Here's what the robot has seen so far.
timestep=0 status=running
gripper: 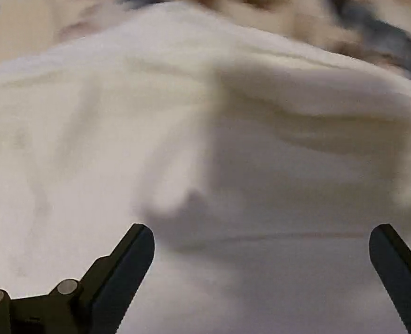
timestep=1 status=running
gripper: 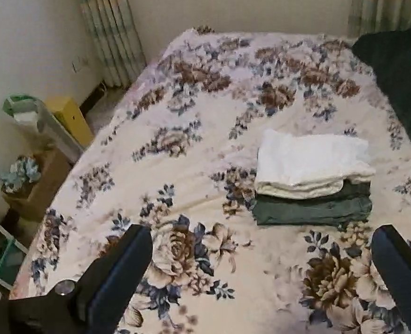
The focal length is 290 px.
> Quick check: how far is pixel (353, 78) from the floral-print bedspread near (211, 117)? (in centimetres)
66.2 cm.
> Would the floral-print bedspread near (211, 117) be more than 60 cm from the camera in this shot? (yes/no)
Yes.
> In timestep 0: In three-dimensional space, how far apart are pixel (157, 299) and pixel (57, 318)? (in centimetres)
12.2 cm.
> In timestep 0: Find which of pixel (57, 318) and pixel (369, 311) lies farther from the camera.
Pixel (369, 311).
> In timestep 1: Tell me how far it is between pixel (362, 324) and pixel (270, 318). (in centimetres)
21.8 cm.
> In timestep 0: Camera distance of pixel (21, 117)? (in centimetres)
18.7 cm.
